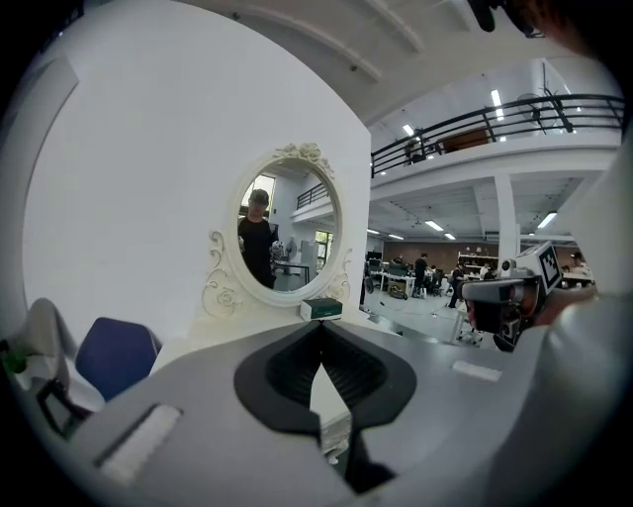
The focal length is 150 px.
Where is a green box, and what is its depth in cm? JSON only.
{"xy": [322, 309], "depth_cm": 55.5}
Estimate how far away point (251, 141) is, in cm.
46.9
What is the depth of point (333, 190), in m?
0.665
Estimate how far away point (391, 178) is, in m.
2.401
